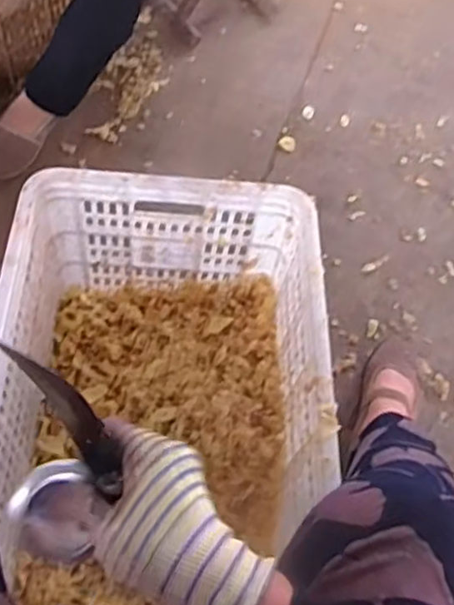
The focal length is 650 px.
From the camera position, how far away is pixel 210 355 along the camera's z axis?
0.90 m

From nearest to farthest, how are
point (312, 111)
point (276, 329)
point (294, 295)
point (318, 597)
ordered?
point (318, 597) → point (294, 295) → point (276, 329) → point (312, 111)

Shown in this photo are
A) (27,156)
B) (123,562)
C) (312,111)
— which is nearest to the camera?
(123,562)

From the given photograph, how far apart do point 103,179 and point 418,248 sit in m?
0.58

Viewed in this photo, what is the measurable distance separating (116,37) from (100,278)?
0.42m

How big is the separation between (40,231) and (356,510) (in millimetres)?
492

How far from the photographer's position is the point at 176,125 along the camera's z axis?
3.977ft

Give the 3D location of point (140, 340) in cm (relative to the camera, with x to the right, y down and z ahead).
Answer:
(-12.8, 5.6, 95.2)

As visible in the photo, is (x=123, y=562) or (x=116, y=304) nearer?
(x=123, y=562)

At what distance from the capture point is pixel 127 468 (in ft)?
1.22

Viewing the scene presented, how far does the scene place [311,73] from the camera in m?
1.32

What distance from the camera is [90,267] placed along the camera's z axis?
947 mm

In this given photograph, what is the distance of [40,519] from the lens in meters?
0.40

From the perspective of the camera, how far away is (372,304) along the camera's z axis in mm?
1072

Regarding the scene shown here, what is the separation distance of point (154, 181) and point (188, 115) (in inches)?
19.14

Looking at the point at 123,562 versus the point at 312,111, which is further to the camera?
the point at 312,111

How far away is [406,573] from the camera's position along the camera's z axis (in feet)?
1.69

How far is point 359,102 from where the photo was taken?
4.230ft

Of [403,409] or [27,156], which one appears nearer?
[403,409]

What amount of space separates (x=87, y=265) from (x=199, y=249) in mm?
171

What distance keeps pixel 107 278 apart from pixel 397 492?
548mm

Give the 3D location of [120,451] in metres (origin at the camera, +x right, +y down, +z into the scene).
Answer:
(-0.062, 0.086, 0.379)

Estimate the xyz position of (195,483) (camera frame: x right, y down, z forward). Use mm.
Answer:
(-19, 105, 383)
